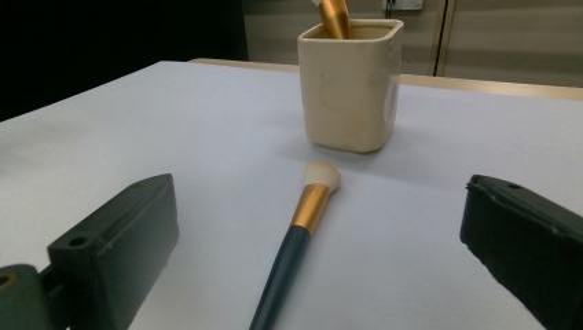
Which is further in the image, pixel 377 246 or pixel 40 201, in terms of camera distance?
pixel 40 201

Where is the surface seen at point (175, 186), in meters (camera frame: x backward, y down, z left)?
(-0.286, 0.020, 0.110)

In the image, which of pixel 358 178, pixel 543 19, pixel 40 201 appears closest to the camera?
pixel 358 178

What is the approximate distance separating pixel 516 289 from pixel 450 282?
12.0cm

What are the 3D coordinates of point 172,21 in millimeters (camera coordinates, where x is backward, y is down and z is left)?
(-1178, -572, 467)

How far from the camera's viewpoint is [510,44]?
1211 millimetres

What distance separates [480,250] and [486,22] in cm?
148.6

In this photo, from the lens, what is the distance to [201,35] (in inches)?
50.69

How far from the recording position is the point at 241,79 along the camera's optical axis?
0.522 m

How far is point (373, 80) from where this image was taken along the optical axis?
24.4cm

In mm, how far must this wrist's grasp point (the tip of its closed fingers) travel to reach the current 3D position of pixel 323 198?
119

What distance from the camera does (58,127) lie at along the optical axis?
433 mm

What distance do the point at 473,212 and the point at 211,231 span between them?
7.57 inches

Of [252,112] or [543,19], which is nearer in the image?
[252,112]

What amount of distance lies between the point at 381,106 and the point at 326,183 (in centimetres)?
8.7

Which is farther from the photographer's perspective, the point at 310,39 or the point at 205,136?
the point at 205,136

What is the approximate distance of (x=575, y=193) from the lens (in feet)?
0.732

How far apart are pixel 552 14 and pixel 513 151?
4.130 feet

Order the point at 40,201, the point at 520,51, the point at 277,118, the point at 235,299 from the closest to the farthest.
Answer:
the point at 235,299
the point at 40,201
the point at 277,118
the point at 520,51

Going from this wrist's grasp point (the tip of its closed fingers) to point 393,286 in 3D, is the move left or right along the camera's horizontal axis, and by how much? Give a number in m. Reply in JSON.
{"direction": "right", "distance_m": 0.053}

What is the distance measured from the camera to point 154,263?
0.245 ft

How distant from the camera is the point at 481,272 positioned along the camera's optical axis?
0.589 feet

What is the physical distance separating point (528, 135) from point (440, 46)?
1.238 meters

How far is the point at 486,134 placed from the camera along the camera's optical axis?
11.86 inches

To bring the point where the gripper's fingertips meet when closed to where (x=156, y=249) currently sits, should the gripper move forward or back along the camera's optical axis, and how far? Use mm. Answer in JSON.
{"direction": "back", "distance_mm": 38}

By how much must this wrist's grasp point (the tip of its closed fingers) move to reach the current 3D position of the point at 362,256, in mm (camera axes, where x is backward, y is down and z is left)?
(-87, 53, -39)

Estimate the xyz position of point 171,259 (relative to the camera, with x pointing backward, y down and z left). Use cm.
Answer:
(-21.4, 6.8, 8.6)
